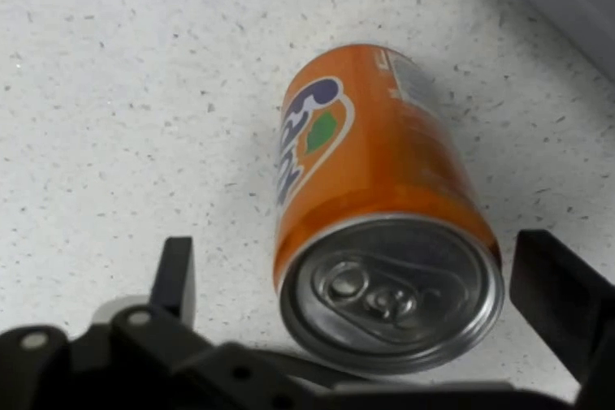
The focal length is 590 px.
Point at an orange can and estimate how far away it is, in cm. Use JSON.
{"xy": [387, 264], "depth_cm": 13.9}
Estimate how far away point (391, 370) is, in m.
0.158
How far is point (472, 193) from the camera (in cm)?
15.1
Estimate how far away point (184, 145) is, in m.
0.245
